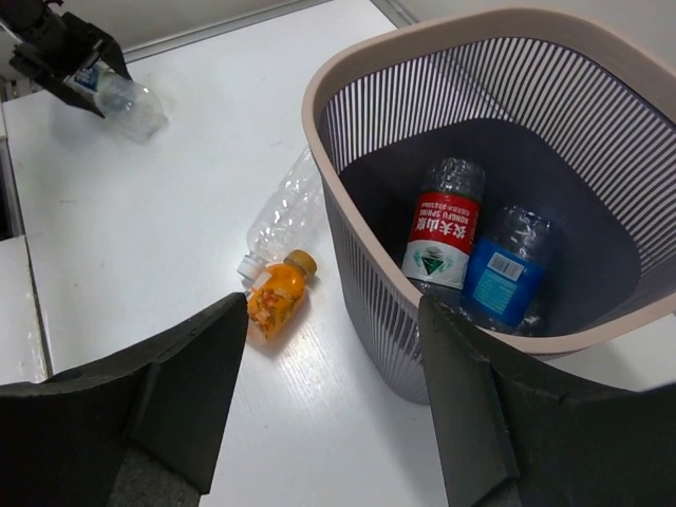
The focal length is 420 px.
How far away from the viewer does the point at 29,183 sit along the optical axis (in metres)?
0.607

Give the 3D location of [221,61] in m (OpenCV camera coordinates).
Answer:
(-0.227, -0.340, 0.742)

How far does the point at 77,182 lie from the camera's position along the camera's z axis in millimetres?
609

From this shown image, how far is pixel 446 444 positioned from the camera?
4.22 inches

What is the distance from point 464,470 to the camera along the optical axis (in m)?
0.091

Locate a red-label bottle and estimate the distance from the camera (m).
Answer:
(442,227), 0.403 m

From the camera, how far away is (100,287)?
1.727ft

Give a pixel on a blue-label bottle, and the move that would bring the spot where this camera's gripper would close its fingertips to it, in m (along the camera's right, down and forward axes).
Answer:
(505, 277), offset (0.158, 0.007, 0.250)

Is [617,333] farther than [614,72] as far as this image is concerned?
No

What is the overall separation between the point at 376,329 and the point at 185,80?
1.987 feet

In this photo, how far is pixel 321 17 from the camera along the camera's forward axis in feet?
2.657

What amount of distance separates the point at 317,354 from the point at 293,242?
15.6 cm

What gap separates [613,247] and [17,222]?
2.389 ft

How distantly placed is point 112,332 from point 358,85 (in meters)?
0.414

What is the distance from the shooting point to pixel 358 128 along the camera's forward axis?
1.132ft

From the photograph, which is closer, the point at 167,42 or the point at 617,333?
the point at 617,333

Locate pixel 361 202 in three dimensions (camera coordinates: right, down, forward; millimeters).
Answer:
(14, -49, 422)

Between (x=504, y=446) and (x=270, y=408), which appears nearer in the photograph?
(x=504, y=446)

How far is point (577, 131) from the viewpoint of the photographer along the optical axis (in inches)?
13.99
